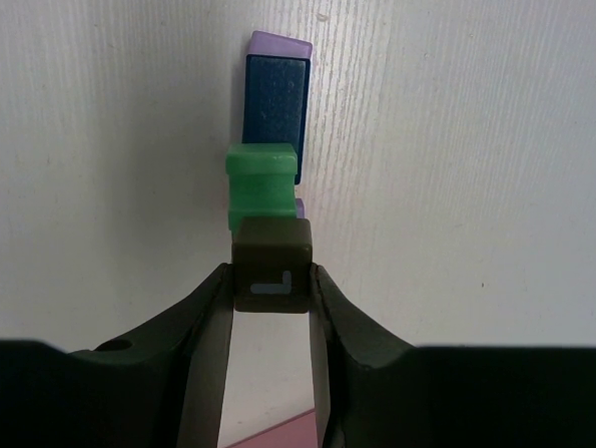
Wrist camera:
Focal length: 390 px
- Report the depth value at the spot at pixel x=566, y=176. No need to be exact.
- 10 inches
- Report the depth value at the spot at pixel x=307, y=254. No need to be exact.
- 6 inches
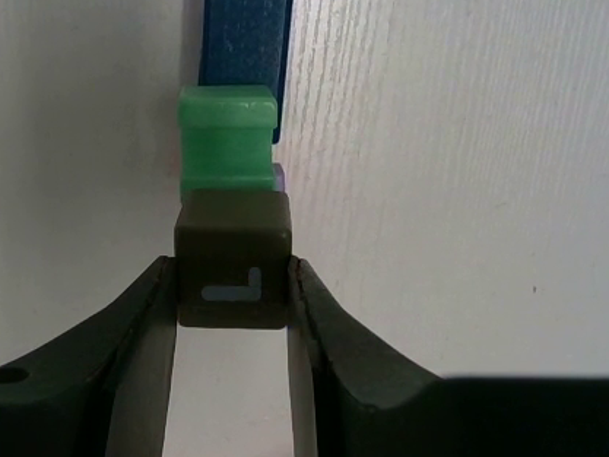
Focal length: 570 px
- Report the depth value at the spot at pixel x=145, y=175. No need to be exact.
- 10 inches
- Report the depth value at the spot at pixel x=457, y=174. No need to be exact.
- 11 inches
